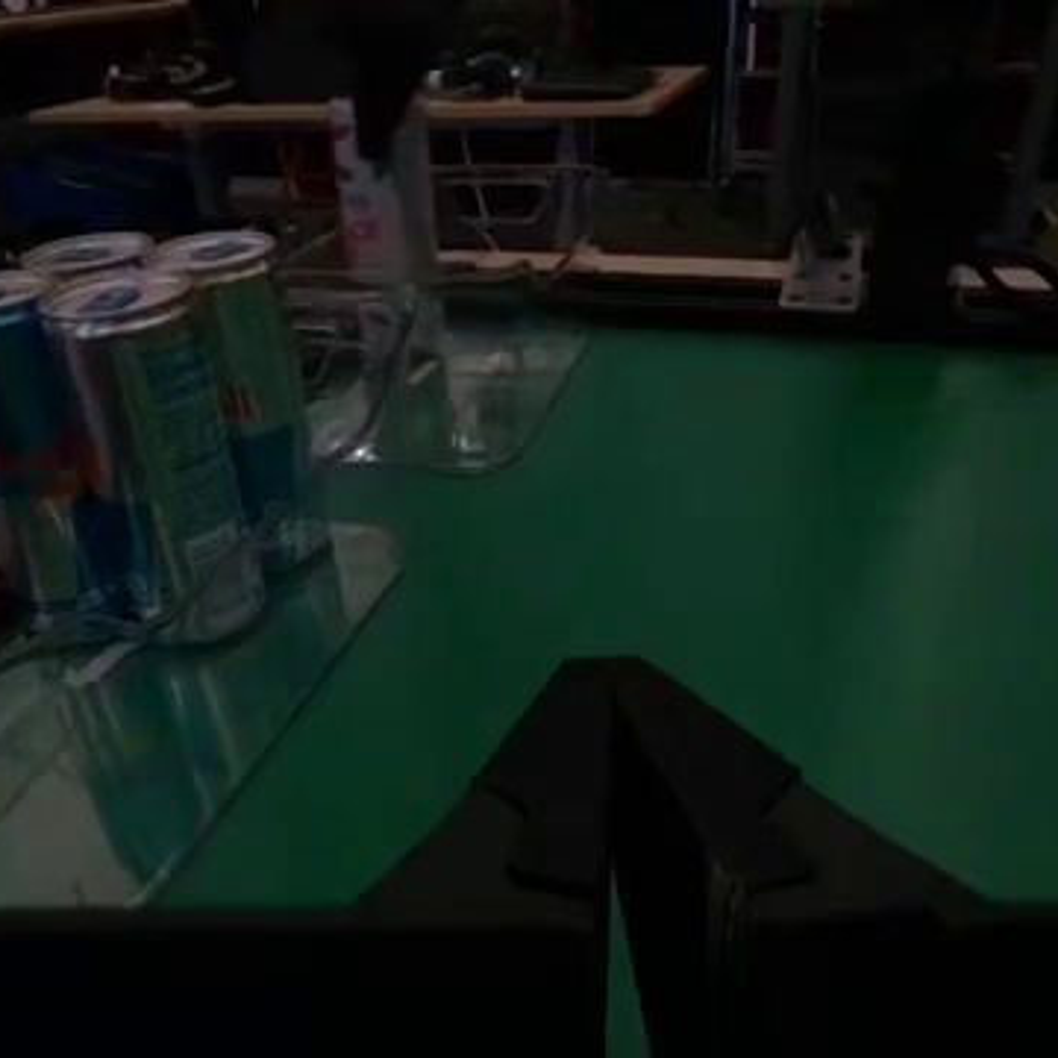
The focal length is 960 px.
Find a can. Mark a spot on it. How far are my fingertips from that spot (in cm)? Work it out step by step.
Where the fingertips would meet: at (594, 704), depth ≈ 11.0 cm
Can: at (119, 318), depth ≈ 31.7 cm
Forward = object depth − fingertip depth = 31.7 − 11.0 = 20.7 cm
Right of the fingertips ≈ -14.0 cm
Down from the fingertips ≈ -9.2 cm
Distance = √(forward² + right² + down²) = √(20.7² + (-14.0)² + (-9.2)²) = 26.6 cm
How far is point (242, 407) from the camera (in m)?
0.37
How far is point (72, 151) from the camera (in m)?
2.86
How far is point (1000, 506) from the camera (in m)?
0.44
